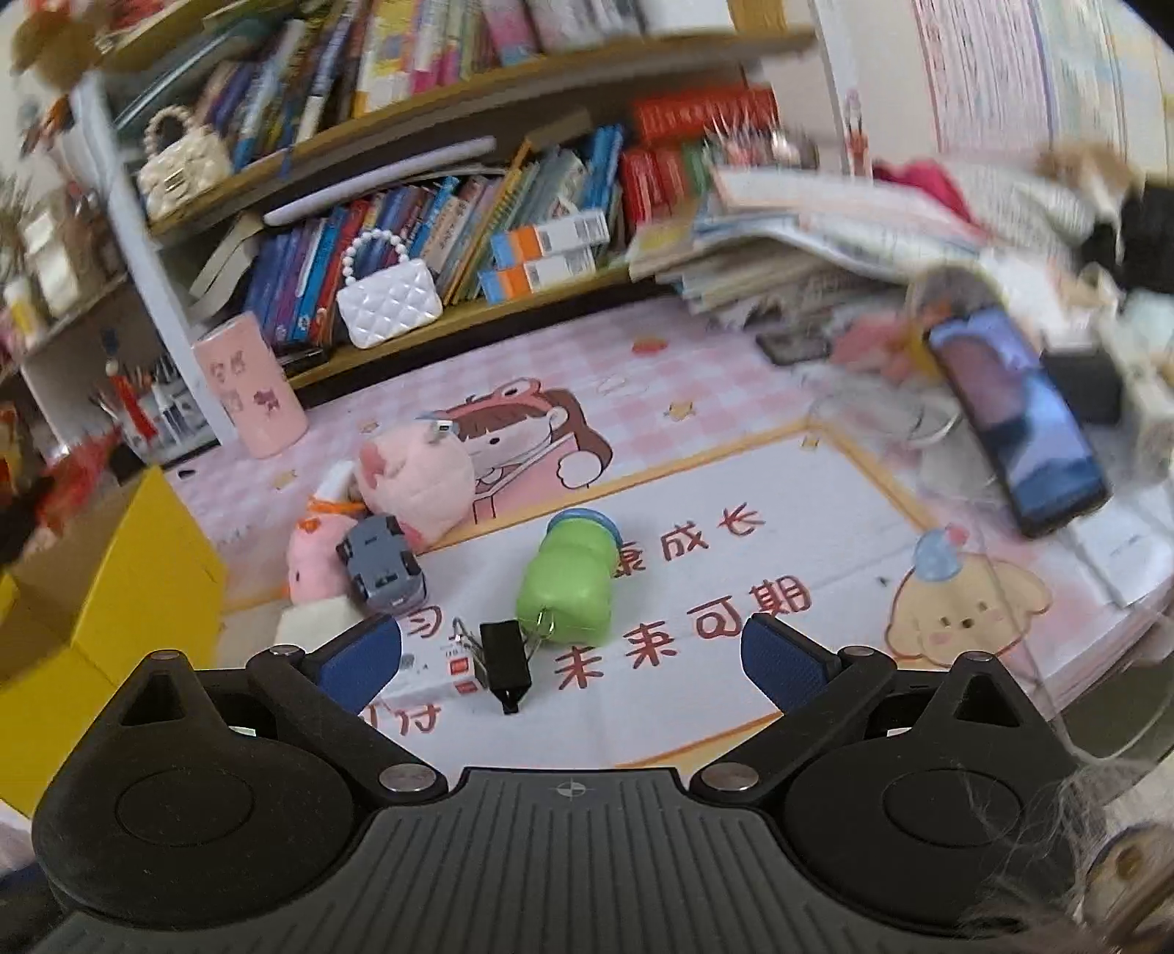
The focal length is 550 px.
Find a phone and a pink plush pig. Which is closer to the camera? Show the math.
Phone: pixel (1037, 448), depth: about 24.1 cm
Pink plush pig: pixel (413, 472), depth: about 34.3 cm
Compare the depths: 24.1 < 34.3
Answer: phone
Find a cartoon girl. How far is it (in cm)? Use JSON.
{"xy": [532, 445], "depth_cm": 44.3}
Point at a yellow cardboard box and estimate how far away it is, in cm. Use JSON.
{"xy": [132, 581], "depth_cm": 25.8}
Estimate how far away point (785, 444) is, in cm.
36.2
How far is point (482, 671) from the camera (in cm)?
26.5
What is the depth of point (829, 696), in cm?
7.2
